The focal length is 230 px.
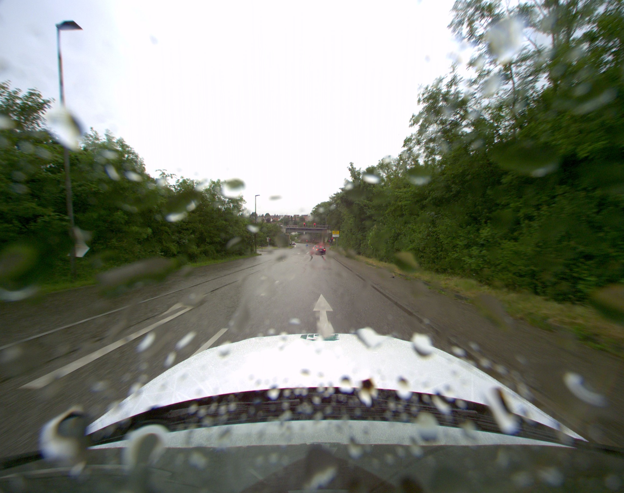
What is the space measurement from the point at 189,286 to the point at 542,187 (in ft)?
40.4

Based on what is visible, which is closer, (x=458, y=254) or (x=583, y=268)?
(x=583, y=268)

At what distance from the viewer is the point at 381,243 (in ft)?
61.6

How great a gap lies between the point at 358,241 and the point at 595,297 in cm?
2486

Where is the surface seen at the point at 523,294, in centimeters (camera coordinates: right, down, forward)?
(545, 127, 614)

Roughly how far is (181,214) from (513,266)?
21.2 metres

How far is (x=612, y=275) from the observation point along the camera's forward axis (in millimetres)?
4285

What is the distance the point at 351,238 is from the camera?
35.9 meters

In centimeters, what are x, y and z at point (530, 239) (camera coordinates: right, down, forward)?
(549, -13, 597)

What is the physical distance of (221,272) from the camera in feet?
44.8

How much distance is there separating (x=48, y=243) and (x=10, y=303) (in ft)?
14.0

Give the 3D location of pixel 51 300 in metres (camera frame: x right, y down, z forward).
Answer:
(-7.74, 1.59, 6.82)

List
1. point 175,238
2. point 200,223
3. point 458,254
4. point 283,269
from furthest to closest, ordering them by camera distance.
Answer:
point 200,223
point 175,238
point 283,269
point 458,254

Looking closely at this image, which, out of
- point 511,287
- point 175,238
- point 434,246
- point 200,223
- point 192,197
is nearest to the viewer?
point 511,287

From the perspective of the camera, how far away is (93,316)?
515cm

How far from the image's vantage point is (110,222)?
14.5m

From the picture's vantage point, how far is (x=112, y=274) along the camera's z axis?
11342mm

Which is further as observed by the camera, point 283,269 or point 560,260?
point 283,269

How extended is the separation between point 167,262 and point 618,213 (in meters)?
19.6

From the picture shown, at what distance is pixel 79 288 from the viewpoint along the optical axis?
29.2 ft

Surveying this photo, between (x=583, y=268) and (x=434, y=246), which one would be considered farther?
(x=434, y=246)

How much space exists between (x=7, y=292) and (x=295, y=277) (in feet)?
32.0

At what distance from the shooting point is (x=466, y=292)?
7.14 meters
